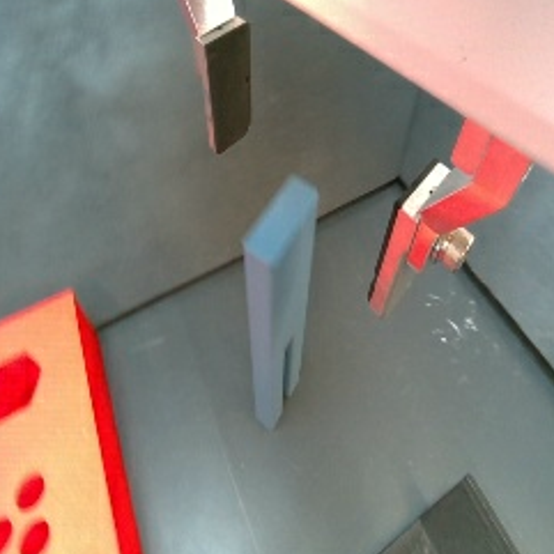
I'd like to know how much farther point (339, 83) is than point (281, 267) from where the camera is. approximately 187 millimeters
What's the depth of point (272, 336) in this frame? approximately 185 millimeters
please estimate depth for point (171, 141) approximately 300 millimeters
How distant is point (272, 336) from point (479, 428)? approximately 188 millimeters
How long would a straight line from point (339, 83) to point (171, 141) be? approximately 165 millimeters
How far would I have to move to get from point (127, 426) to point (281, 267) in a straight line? approximately 179 millimeters
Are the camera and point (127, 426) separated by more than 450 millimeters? no
